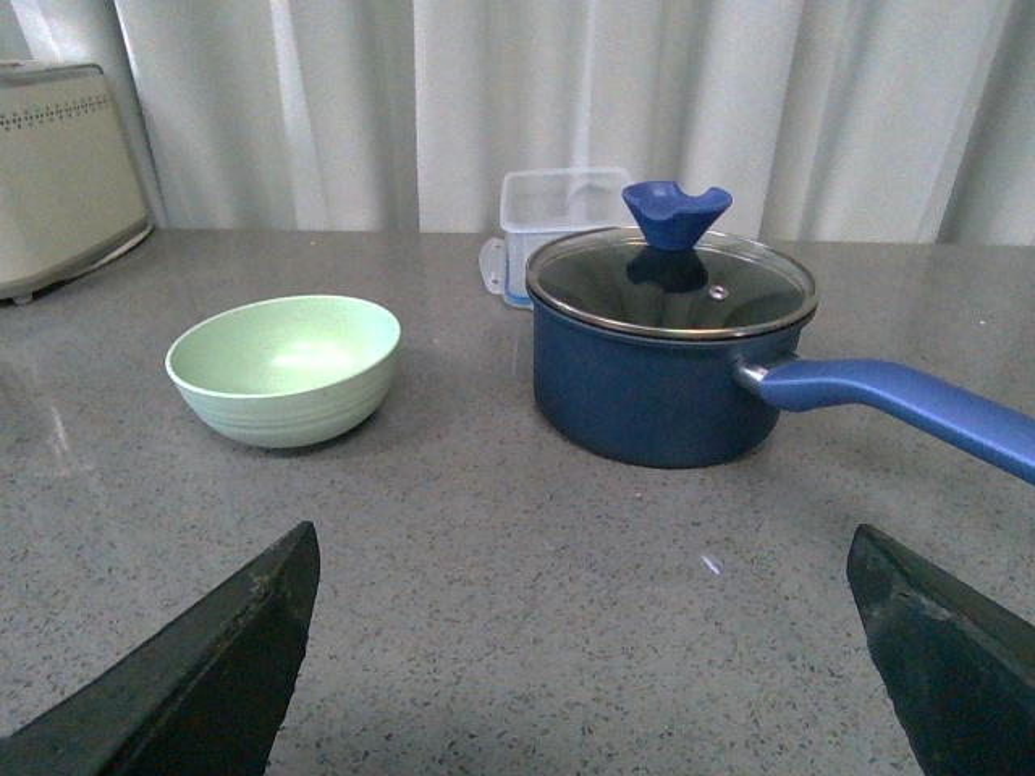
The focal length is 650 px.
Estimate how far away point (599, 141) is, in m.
0.71
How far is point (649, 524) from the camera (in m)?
0.33
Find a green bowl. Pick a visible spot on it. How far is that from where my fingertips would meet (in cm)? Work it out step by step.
Where the fingertips would meet: at (568, 540), depth ≈ 10.0 cm
Green bowl: at (293, 371), depth ≈ 44.3 cm
Ahead = object depth − fingertip depth = 44.3 − 10.0 = 34.3 cm
Right of the fingertips ≈ -16.3 cm
Down from the fingertips ≈ -4.0 cm
Distance = √(ahead² + right² + down²) = √(34.3² + (-16.3)² + (-4.0)²) = 38.2 cm
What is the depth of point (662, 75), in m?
0.68
